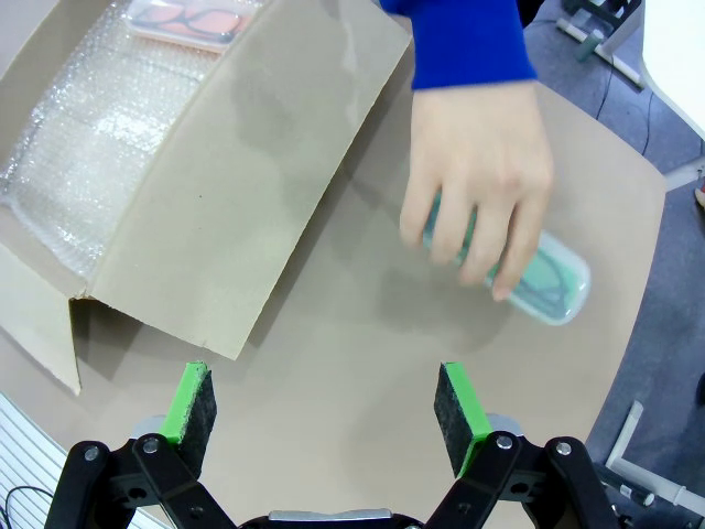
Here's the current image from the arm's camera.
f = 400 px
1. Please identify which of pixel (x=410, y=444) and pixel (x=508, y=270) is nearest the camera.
Pixel (x=508, y=270) is closer to the camera.
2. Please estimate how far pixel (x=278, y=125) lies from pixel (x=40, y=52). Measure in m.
About 0.311 meters.
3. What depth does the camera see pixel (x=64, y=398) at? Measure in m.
That's 0.325 meters.
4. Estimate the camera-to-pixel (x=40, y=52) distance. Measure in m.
0.288 meters, roughly.
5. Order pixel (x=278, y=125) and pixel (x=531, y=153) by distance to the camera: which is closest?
Pixel (x=531, y=153) is in front.
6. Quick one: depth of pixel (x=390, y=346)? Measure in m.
I'd say 0.343 meters.
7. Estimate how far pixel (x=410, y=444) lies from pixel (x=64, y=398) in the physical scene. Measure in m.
They're about 0.354 meters apart.
